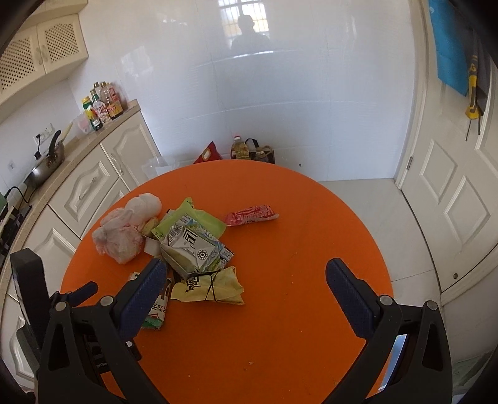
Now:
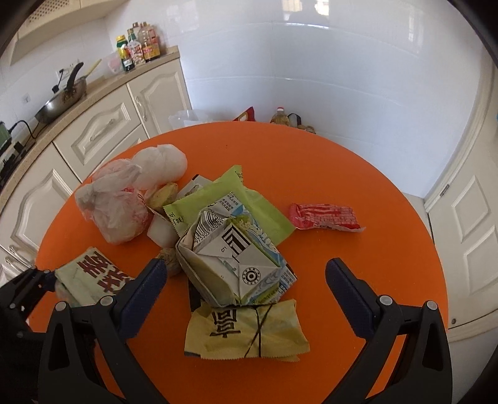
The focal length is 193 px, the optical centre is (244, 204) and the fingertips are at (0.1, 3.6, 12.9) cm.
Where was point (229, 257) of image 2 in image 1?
[189, 246]
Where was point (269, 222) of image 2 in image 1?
[211, 226]
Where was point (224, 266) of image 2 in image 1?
[187, 252]
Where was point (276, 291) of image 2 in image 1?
[219, 261]
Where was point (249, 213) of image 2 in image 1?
[197, 222]
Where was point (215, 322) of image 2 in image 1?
[187, 284]
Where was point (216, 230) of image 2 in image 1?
[179, 233]
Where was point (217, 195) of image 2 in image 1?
[178, 216]
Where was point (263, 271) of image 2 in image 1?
[208, 250]
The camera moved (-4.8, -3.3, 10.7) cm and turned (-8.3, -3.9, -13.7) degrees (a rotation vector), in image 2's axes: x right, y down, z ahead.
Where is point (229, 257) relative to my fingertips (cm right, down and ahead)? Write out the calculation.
Match in image 1: (189, 246)
Lens distortion: small
Corrected for the turn = (189, 246) rotated by (8.3, 3.9, 13.7) degrees = (199, 205)
Parallax in y = 205 - 257 = -52 px
Pixels from centre = 205 - 204 = 1 px
Depth = (focal length × move down - pixels from centre × move ahead) / parallax = (193 × (-3.3) - 1 × 10.7) / (-52) = (-636.9 - 10.7) / (-52) = -647.6 / (-52) = 12.5 cm
Right of the camera = (x - centre x) × depth / focal length = (229 - 244) × 12.5 / 193 = -1.0 cm
Down from the camera = (y - centre y) × depth / focal length = (257 - 204) × 12.5 / 193 = 3.4 cm
From the fingertips = (right, down, depth) - fingertips = (-1.0, 3.4, 12.5) - (0.1, 3.6, 12.9) = (-1.1, -0.2, -0.4) cm
If I closed now, would that point be between the fingertips? yes
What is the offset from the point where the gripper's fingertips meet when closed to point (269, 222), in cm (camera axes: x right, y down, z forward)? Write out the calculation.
Match in image 1: (211, 226)
Lens distortion: small
Corrected for the turn = (211, 226) rotated by (8.3, 3.9, 13.7) degrees = (223, 191)
Parallax in x = 223 - 269 = -46 px
Pixels from centre = 223 - 244 = -21 px
Depth = (focal length × move right - pixels from centre × move ahead) / parallax = (193 × (-4.8) - (-21) × 10.7) / (-46) = (-926.4 - (-224.7)) / (-46) = -701.7 / (-46) = 15.3 cm
Right of the camera = (x - centre x) × depth / focal length = (269 - 244) × 15.3 / 193 = 2.0 cm
Down from the camera = (y - centre y) × depth / focal length = (222 - 204) × 15.3 / 193 = 1.4 cm
From the fingertips = (right, down, depth) - fingertips = (2.0, 1.4, 15.3) - (0.1, 3.6, 12.9) = (1.9, -2.2, 2.4) cm
If I closed now, would that point be between the fingertips? no
